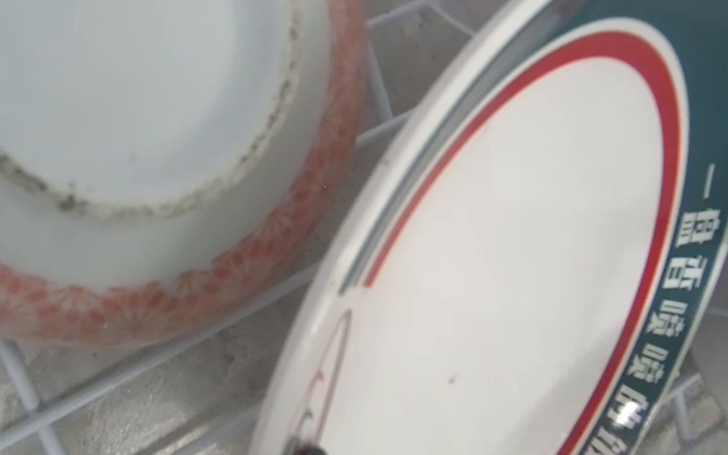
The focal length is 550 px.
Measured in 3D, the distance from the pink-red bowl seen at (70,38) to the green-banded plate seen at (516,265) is 122 millimetres.
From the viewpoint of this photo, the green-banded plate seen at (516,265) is 153 millimetres away.
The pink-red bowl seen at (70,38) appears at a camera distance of 61 millimetres.
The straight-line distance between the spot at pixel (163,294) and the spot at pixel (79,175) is 28 millimetres.
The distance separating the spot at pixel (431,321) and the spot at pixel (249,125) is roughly 78 millimetres.
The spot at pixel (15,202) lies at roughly 67 millimetres from the camera.
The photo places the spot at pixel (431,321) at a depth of 137 millimetres.
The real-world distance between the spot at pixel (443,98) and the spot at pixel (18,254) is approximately 65 millimetres.
